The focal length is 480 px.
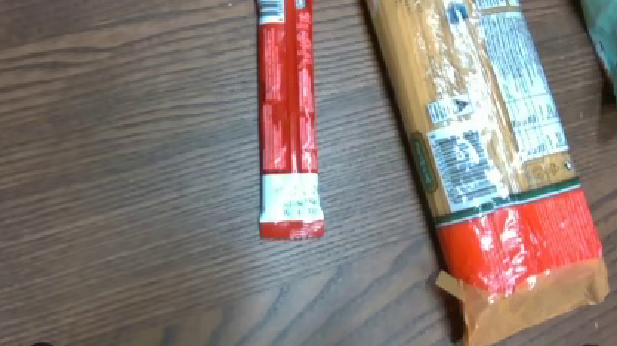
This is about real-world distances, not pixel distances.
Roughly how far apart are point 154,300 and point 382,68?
177 mm

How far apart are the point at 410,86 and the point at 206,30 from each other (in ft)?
0.376

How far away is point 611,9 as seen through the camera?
0.918 ft

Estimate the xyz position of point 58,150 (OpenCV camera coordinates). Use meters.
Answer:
(-0.127, -0.011, 0.244)

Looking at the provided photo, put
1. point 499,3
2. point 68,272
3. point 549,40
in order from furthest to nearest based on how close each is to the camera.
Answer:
point 549,40, point 499,3, point 68,272

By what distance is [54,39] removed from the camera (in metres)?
0.253

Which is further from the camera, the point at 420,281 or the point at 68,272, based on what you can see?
the point at 420,281

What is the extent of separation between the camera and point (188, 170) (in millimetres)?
252

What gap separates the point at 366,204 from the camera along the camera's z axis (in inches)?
10.36

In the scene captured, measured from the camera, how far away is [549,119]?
0.833 ft

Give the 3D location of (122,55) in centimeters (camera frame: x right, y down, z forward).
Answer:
(-9.8, -6.2, 25.7)

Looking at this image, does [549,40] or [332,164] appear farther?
[549,40]

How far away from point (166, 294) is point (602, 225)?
253 mm

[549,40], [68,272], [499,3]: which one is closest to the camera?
[68,272]

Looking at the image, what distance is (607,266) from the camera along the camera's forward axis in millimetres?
279

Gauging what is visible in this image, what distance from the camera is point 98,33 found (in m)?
0.257

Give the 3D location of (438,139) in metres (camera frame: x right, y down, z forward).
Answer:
(0.068, -0.017, 0.250)

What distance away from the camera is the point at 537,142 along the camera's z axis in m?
0.249

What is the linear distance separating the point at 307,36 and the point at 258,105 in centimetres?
4.6

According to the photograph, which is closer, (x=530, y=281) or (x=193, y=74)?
(x=530, y=281)

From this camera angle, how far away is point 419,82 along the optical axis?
255 millimetres

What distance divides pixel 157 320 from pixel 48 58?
0.146m

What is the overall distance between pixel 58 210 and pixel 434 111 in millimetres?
197
